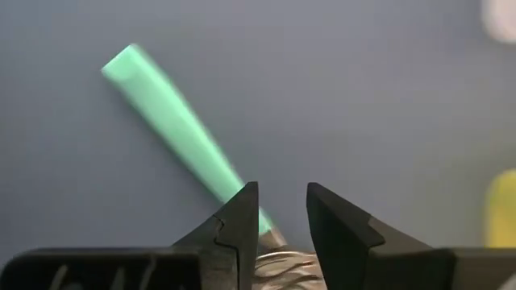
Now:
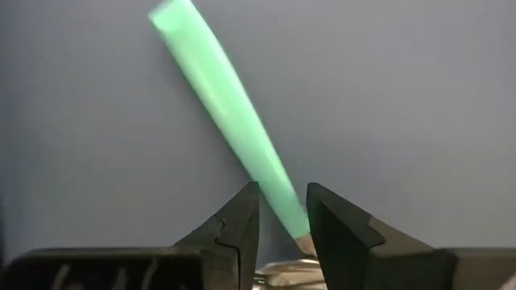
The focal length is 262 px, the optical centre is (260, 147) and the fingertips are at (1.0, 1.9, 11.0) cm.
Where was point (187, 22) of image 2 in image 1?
[138, 69]
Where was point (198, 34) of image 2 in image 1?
[150, 76]
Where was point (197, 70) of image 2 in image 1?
[150, 107]
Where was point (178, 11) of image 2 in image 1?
[129, 60]
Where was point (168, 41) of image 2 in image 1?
[121, 86]
